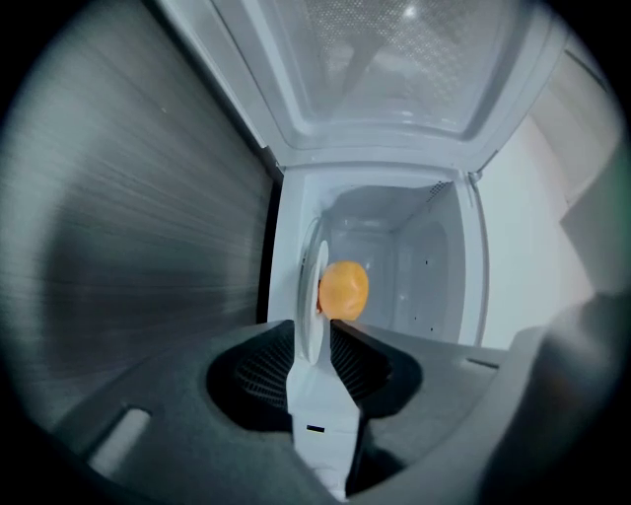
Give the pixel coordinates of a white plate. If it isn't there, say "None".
(313, 287)

